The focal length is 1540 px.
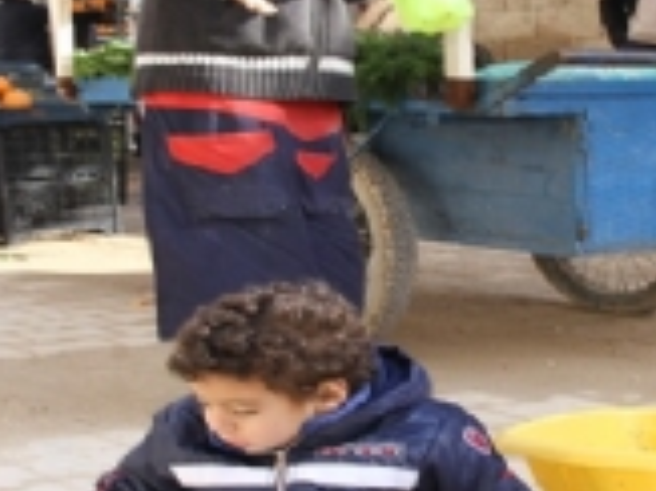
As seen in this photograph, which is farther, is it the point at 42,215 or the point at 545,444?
the point at 42,215

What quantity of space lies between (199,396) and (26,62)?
361 inches

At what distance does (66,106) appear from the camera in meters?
9.19

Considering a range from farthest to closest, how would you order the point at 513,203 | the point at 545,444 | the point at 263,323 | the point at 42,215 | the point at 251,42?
the point at 42,215 → the point at 513,203 → the point at 251,42 → the point at 545,444 → the point at 263,323

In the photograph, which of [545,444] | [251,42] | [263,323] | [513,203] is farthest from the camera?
[513,203]

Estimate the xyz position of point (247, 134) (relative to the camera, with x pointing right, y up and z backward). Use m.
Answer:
(-0.18, 0.25, -3.57)

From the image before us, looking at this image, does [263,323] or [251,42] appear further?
[251,42]

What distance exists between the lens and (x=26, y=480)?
395 centimetres

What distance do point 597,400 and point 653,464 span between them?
6.98 feet

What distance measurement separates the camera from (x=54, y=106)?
917 cm

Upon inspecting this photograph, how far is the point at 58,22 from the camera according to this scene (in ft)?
23.2

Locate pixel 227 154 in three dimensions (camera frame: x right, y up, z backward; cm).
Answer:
(-23, 21, -357)

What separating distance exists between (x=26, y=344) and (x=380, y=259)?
1541 millimetres

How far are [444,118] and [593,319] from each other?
1.54 m

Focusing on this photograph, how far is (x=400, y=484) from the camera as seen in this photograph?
2.48 meters

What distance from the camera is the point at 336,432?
248 centimetres

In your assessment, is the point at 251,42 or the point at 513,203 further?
the point at 513,203

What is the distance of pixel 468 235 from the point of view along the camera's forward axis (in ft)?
17.5

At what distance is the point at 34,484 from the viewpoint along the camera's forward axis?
12.8ft

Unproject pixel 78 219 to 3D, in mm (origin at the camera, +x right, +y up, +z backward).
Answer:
(-1482, 160, -9482)

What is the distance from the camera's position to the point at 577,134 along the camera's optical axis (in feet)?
15.8

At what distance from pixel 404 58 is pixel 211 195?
5.17ft

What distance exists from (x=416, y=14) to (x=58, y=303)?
11.5ft
